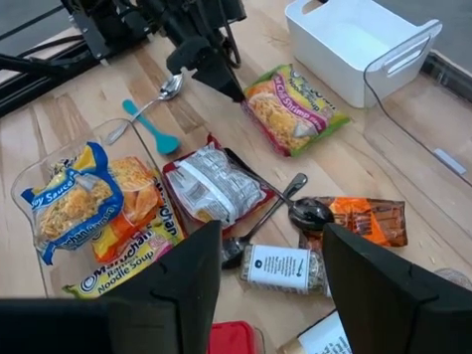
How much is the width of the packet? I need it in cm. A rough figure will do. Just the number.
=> 10
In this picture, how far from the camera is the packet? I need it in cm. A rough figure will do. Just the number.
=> 46
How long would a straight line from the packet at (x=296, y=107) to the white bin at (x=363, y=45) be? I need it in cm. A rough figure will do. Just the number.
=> 19
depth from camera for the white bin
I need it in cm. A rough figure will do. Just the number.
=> 54
